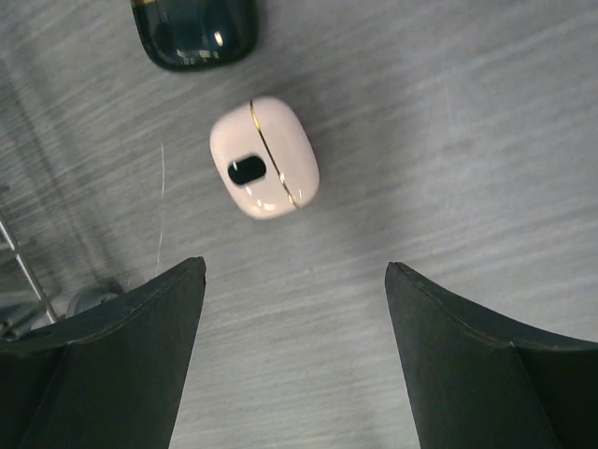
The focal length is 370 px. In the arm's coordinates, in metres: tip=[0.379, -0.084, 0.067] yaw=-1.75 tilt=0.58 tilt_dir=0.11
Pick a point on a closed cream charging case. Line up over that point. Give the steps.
Closed cream charging case: at (263, 155)
Where the gripper would land: (312, 229)
Error right in the picture ~ -0.019 m
Error up in the picture ~ 0.041 m
Picture right, in the arm's axes = (cos(yaw), sin(yaw)) = (cos(-1.75), sin(-1.75)) = (-0.178, -0.984)
Picture up, in the arm's axes = (-sin(yaw), cos(yaw)) = (0.984, -0.178)
Move = error right * picture right + error up * picture up = -0.019 * (-0.178, -0.984) + 0.041 * (0.984, -0.178) = (0.044, 0.011) m
Target = tip + move = (0.379, -0.084) + (0.044, 0.011) = (0.423, -0.073) m
Length of the move = sqrt(0.044**2 + 0.011**2) = 0.045 m
Lined up before moving (within 0.02 m)? 0.045 >= 0.02, so no
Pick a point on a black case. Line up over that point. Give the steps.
Black case: at (194, 32)
Where the gripper would land: (312, 229)
Error right in the picture ~ -0.046 m
Error up in the picture ~ 0.091 m
Picture right, in the arm's axes = (cos(yaw), sin(yaw)) = (cos(-1.75), sin(-1.75)) = (-0.178, -0.984)
Picture up, in the arm's axes = (-sin(yaw), cos(yaw)) = (0.984, -0.178)
Move = error right * picture right + error up * picture up = -0.046 * (-0.178, -0.984) + 0.091 * (0.984, -0.178) = (0.098, 0.029) m
Target = tip + move = (0.379, -0.084) + (0.098, 0.029) = (0.477, -0.055) m
Length of the move = sqrt(0.098**2 + 0.029**2) = 0.102 m
Lined up before moving (within 0.02 m)? 0.102 >= 0.02, so no
